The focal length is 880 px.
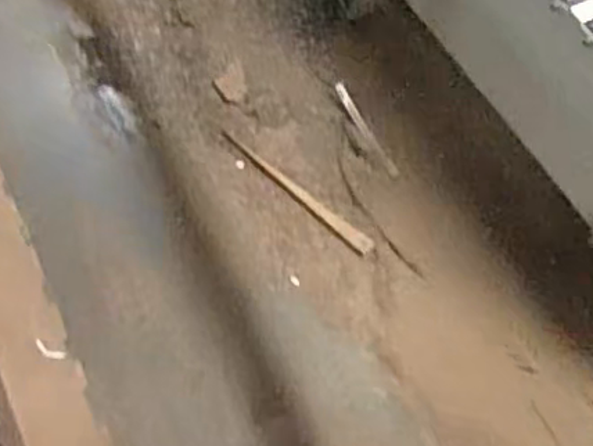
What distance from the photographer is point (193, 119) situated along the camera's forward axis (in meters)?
1.922

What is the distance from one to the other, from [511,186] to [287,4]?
67.6 cm

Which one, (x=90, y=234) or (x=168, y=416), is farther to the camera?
(x=90, y=234)

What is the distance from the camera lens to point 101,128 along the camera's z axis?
189.2 cm

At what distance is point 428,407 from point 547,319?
0.288m

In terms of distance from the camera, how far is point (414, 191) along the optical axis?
1.822 m

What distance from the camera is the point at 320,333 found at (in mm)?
1673

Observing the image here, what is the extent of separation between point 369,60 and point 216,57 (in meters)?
0.341

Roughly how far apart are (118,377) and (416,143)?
0.780 metres

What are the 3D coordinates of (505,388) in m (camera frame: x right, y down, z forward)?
(0.376, 0.298, 1.596)

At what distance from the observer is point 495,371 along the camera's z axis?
5.294 feet

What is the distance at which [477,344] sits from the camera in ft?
5.403

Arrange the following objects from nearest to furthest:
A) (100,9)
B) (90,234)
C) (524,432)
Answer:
(524,432), (90,234), (100,9)

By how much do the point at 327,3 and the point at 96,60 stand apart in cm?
54.1

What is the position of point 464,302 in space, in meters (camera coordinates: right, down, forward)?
(0.324, 0.153, 1.696)

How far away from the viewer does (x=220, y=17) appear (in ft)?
6.796

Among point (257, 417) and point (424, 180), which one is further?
point (424, 180)

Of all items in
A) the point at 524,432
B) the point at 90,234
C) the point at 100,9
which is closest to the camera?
the point at 524,432

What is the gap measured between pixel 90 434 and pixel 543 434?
2.547 ft

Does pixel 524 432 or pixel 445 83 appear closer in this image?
pixel 524 432

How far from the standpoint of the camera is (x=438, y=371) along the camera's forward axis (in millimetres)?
1621

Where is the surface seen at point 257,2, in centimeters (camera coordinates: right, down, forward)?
(-9.3, -52.3, 206.6)

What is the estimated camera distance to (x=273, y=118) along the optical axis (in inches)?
75.01
